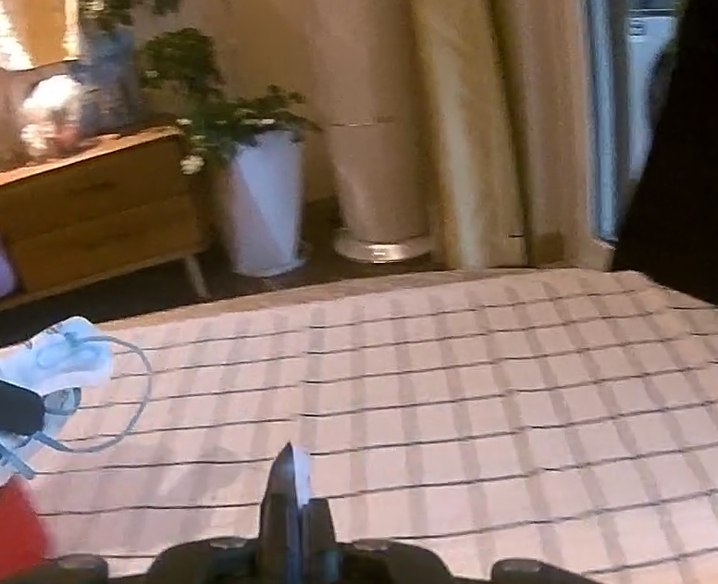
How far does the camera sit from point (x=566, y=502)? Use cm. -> 41 cm.
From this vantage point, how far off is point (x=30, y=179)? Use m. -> 1.65 m.
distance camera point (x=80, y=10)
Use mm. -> 1683 mm.
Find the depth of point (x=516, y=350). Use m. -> 0.59 m.
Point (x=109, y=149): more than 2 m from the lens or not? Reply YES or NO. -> NO.
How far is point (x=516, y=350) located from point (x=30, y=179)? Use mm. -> 1492 mm.
